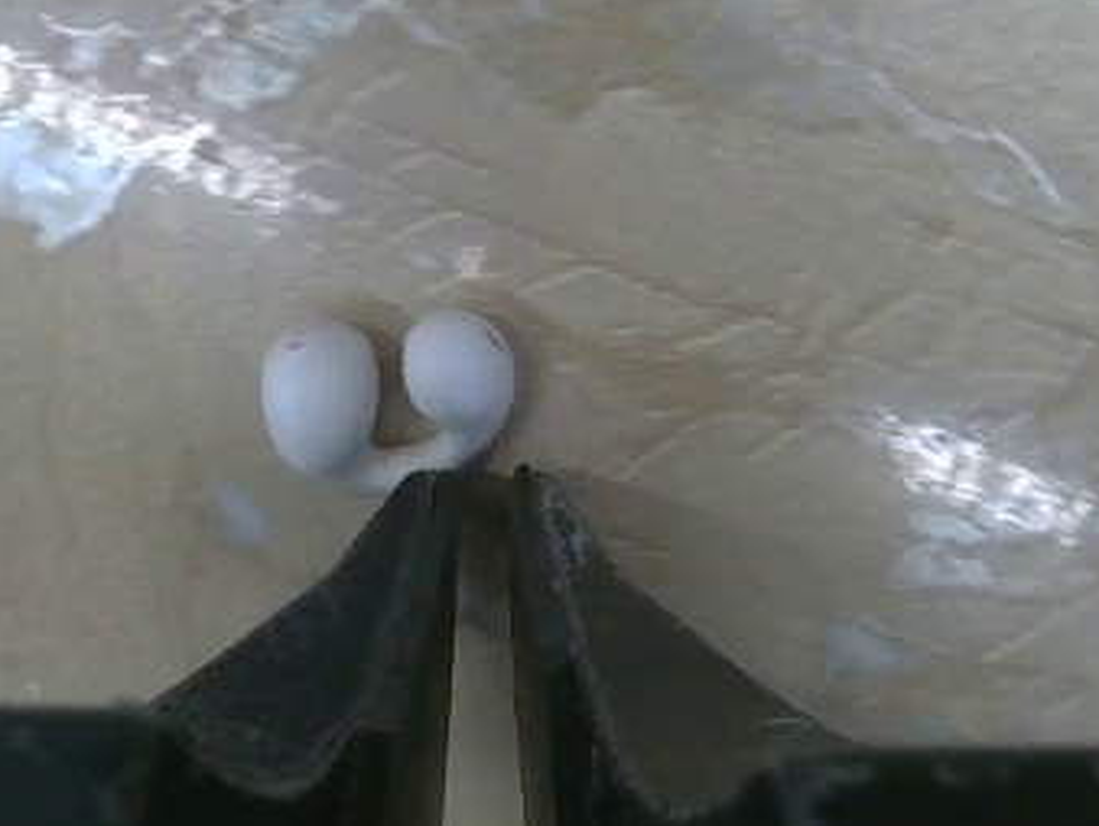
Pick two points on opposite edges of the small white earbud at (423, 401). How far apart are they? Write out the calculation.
Actual span ≈ 2.9 cm
Endpoints: (263, 418), (512, 393)
Span in pixels = √((512 - 263)² + (418 - 393)²) = 250 px
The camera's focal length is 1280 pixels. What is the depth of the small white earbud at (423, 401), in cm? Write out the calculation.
Depth = focal length × actual span / span in pixels = 1280 × 2.9 / 250 = 14.8 cm
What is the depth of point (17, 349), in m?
0.157
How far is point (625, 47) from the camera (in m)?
0.136
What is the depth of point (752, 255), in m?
0.140
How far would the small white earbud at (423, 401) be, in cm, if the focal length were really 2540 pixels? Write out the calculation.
Depth = focal length × actual span / span in pixels = 2540 × 2.9 / 250 = 29.5 cm
